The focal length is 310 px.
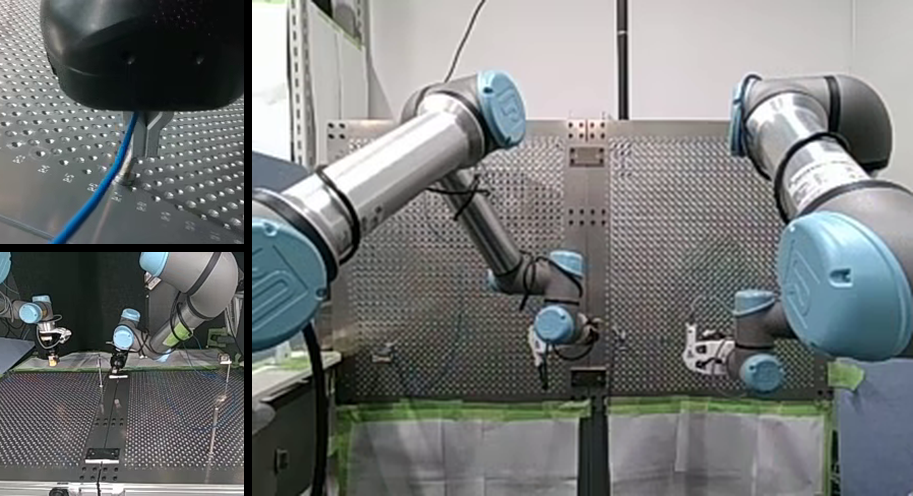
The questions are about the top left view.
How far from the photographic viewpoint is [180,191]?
0.268 m

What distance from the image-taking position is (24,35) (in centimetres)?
45.2

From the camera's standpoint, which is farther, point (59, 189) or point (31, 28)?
point (31, 28)

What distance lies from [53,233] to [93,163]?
0.080 meters

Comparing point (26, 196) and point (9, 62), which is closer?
point (26, 196)

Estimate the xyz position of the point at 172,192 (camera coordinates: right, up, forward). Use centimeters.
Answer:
(4.3, -6.0, 26.1)

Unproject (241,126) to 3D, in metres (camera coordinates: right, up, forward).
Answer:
(0.168, -0.007, 0.435)

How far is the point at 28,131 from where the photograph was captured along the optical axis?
0.269m

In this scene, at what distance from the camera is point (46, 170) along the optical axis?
23.5cm

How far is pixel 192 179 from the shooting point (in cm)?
28.7

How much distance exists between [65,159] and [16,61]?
0.177 metres

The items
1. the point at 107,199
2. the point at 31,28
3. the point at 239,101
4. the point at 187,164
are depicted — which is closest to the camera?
the point at 107,199

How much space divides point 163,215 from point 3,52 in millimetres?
280

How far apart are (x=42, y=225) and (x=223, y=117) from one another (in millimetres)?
324

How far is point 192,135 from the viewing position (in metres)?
0.362

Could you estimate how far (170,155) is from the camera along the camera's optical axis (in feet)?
1.026

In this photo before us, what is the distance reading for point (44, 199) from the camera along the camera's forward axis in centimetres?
21.0

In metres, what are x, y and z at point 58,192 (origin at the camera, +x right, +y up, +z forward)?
(-0.045, -0.051, 0.219)

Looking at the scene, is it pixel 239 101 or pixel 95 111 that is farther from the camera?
pixel 239 101

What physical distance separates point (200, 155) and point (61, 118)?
15.1 cm

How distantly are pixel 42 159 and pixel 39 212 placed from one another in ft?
0.175

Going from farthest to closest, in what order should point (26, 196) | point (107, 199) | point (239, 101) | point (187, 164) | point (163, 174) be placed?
point (239, 101), point (187, 164), point (163, 174), point (107, 199), point (26, 196)

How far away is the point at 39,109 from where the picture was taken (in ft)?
0.992
